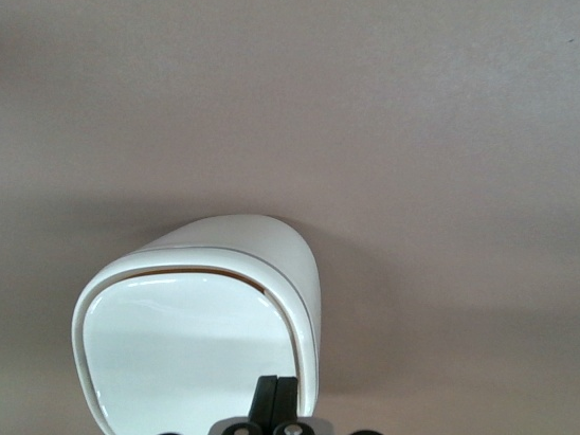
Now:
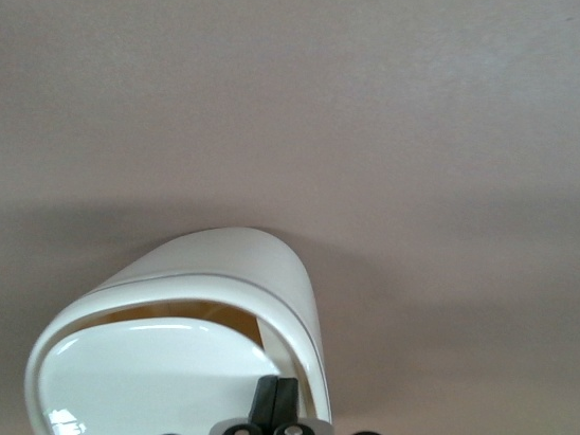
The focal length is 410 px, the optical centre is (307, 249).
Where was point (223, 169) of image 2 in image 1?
[246, 164]
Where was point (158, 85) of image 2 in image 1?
[194, 86]
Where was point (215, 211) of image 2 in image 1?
[237, 200]
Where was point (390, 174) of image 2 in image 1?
[396, 175]
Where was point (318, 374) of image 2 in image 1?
[309, 339]
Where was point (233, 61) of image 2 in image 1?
[260, 68]
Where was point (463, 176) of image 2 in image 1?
[464, 181]
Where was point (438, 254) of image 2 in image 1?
[438, 252]
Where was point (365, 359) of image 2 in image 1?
[365, 345]
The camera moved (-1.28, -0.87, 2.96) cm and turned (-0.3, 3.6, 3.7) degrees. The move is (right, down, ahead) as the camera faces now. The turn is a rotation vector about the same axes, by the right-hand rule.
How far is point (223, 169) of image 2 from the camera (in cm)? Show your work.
Same point in image 1: (246, 164)
Lens distortion: small
With the camera's turn undone = (246, 164) rotated by (0.3, -3.6, -3.7) degrees = (214, 166)
Disparity in x = 214 - 223 = -9 px, too small to triangulate
Depth ≈ 27.4 cm
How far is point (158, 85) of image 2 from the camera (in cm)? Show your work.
Same point in image 1: (194, 86)
Lens distortion: small
With the camera's turn undone = (194, 86) rotated by (0.3, -3.6, -3.7) degrees = (155, 89)
Disparity in y = 89 - 85 = 4 px, too small to triangulate
Depth ≈ 25.9 cm
